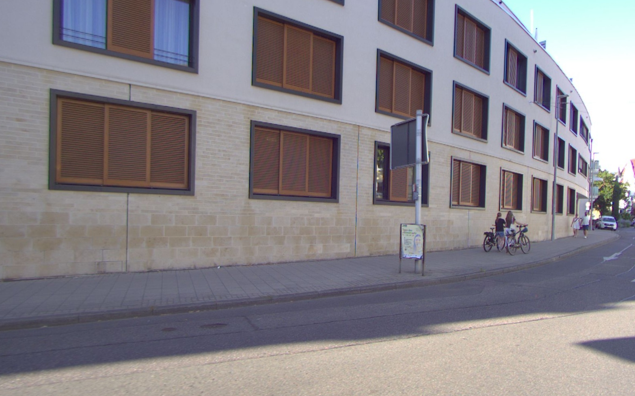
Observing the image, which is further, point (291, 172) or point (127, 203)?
point (291, 172)

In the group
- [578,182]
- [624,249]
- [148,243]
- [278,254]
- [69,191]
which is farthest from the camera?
[578,182]

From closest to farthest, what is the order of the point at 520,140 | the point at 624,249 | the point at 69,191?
the point at 69,191
the point at 624,249
the point at 520,140

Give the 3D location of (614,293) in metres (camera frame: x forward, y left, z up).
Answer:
(7.47, -5.81, -1.80)

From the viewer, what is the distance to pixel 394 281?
352 inches

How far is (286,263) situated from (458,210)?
937cm

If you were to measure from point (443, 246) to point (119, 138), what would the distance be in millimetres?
12022

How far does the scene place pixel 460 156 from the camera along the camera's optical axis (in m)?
16.9

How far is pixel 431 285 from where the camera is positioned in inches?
332

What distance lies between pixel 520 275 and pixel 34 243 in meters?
11.3

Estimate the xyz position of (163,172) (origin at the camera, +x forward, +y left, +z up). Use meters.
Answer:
(10.23, 3.84, 0.60)

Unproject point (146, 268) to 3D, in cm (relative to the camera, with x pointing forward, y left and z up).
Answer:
(929, 390, -156)

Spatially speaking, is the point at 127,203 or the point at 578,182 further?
the point at 578,182

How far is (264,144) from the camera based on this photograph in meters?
11.6

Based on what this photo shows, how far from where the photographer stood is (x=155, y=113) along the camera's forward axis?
10192 millimetres

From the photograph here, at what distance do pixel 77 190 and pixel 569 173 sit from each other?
3229cm

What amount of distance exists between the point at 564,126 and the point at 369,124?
21.9 m

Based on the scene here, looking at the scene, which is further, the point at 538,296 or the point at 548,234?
the point at 548,234

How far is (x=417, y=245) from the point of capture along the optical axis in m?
10.1

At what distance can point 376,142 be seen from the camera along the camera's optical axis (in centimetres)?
1425

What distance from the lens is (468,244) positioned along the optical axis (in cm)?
1709

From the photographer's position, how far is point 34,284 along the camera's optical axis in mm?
7513

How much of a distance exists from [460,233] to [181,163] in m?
11.9
